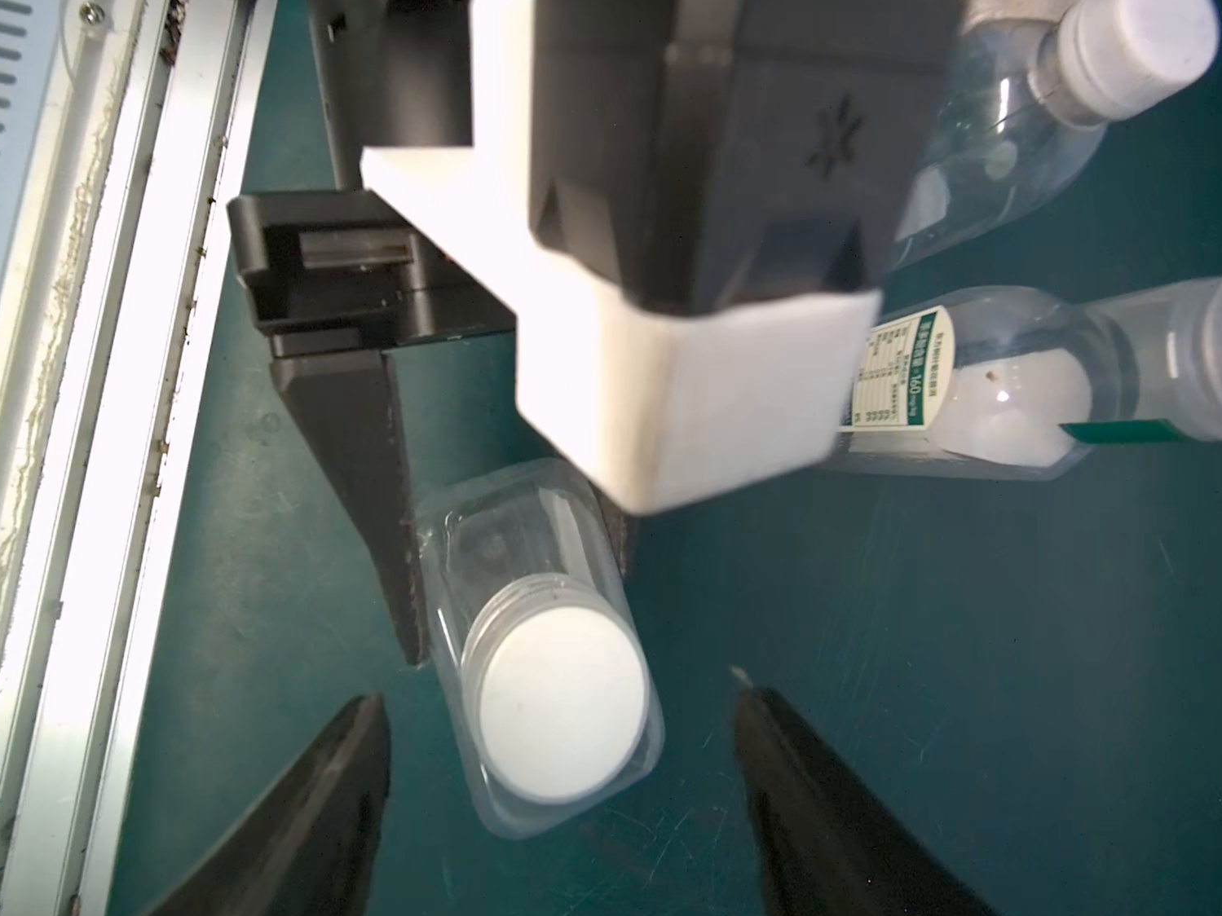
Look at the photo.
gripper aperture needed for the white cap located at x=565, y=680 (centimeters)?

Approximately 3.7 centimeters.

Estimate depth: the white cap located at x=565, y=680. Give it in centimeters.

Approximately 11.3 centimeters.

